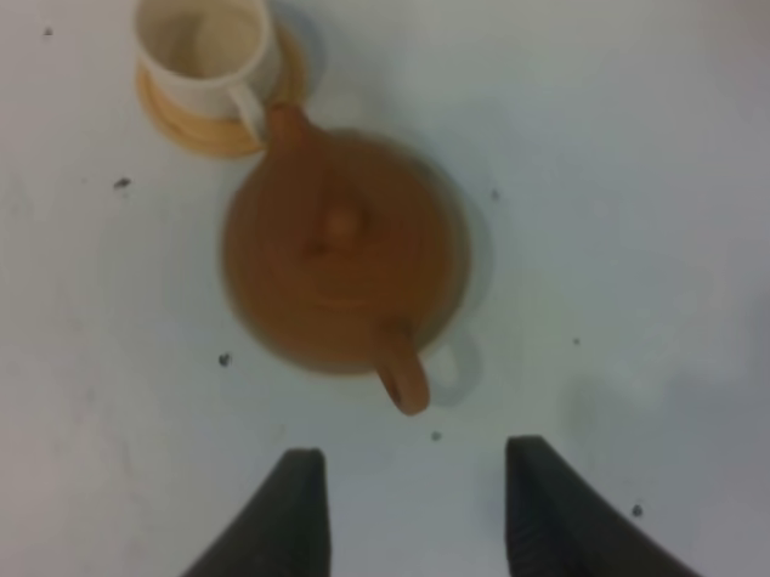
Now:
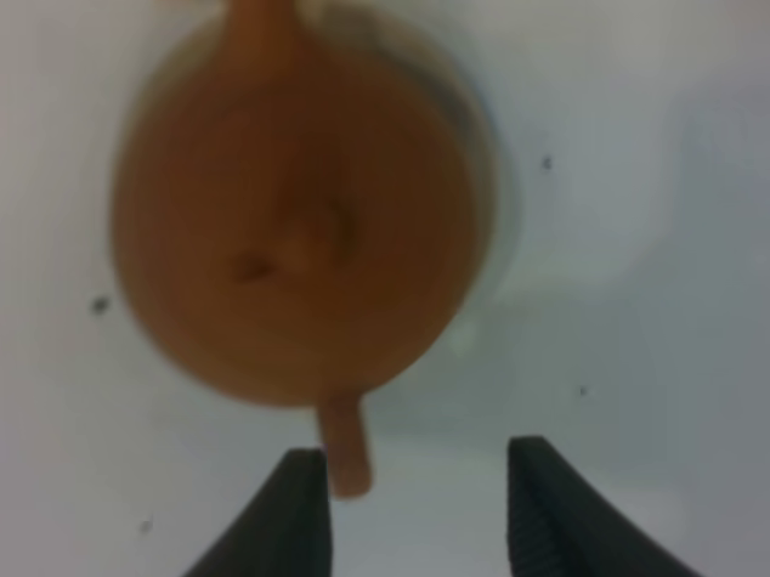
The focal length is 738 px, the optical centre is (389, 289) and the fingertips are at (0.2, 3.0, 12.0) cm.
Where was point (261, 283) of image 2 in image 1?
[321, 258]
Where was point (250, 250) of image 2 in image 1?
[310, 240]
